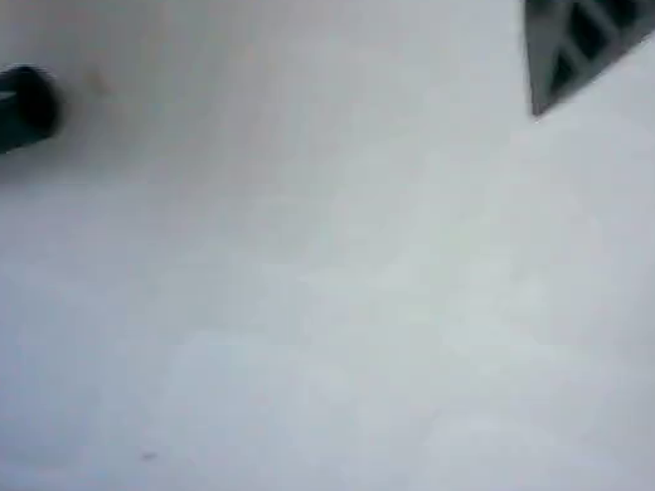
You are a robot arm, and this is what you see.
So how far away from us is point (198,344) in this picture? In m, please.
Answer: 0.226 meters
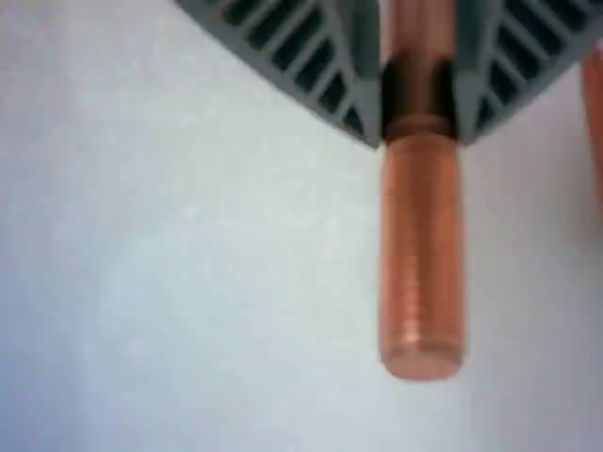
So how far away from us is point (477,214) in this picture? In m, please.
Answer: 0.136 meters
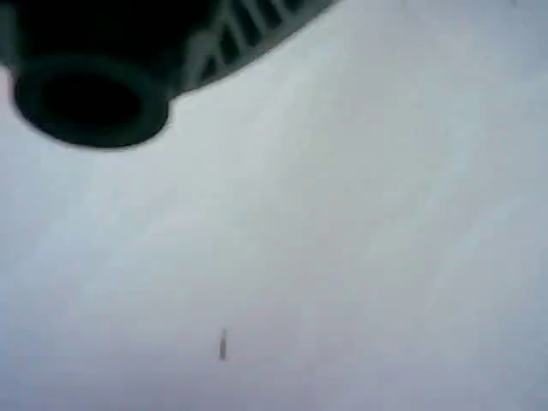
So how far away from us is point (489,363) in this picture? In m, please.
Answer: 0.269 meters
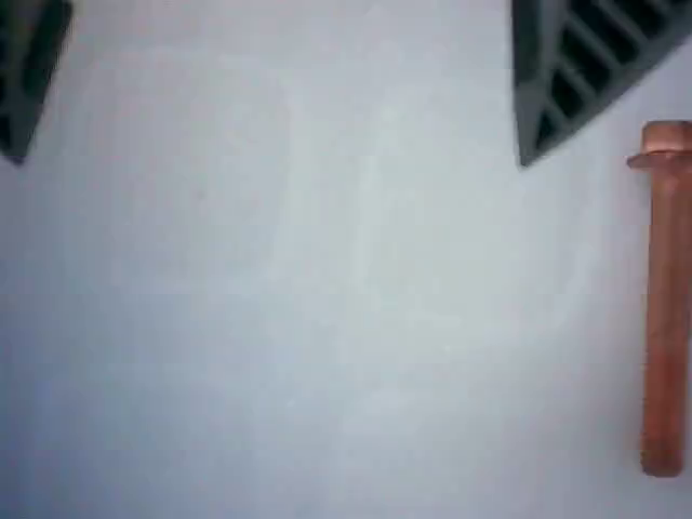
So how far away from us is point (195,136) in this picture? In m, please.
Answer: 0.223 meters
